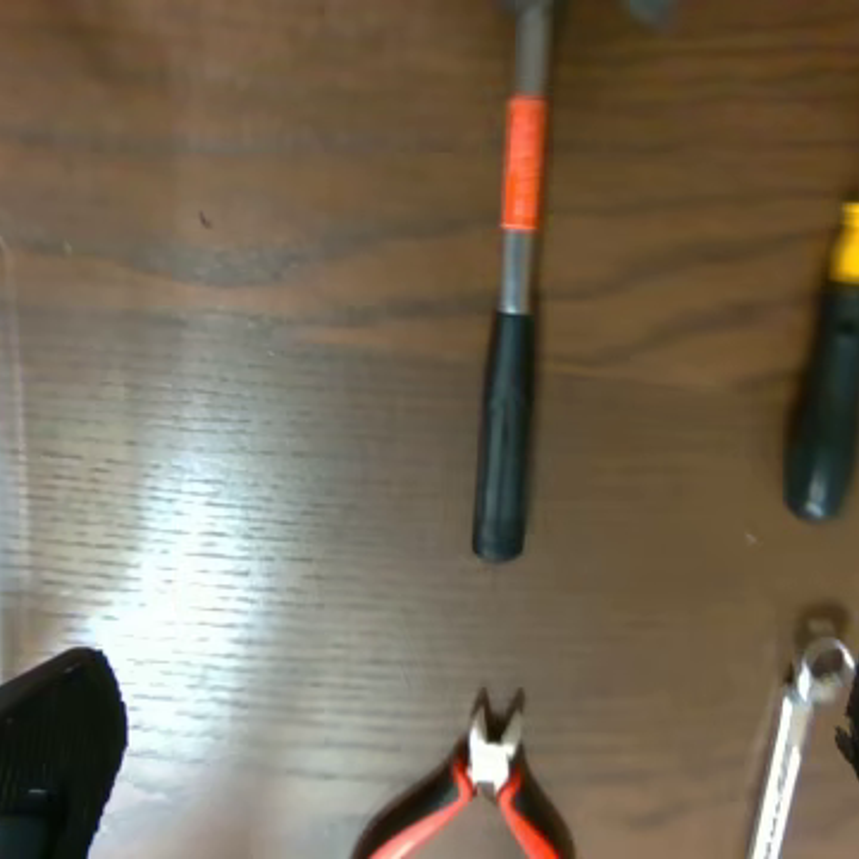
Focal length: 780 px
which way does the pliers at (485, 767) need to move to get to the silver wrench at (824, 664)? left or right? Right
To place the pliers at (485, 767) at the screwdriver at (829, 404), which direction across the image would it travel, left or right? Right
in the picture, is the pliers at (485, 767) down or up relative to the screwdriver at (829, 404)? Down
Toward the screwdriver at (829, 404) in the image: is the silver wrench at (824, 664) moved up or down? Up
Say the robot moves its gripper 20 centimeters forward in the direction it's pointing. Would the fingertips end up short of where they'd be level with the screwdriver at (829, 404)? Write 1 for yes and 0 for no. 0
